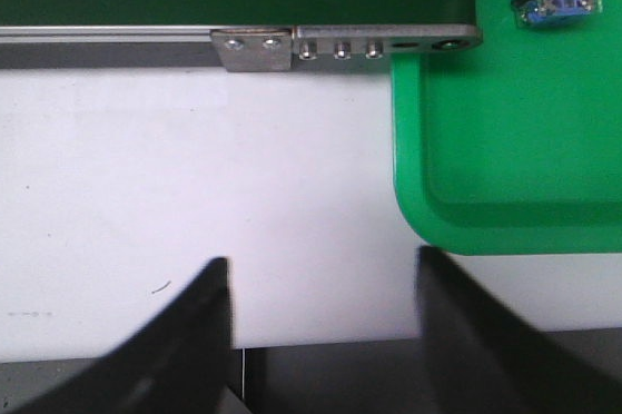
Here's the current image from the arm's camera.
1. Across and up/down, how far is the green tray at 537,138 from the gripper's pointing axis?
Right 11.8 cm / down 3.1 cm.
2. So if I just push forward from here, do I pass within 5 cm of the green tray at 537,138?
Nope.
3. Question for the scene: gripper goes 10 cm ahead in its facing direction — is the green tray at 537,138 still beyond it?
Yep.
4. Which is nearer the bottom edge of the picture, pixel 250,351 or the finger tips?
Pixel 250,351.
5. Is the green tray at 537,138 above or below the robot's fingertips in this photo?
Above.
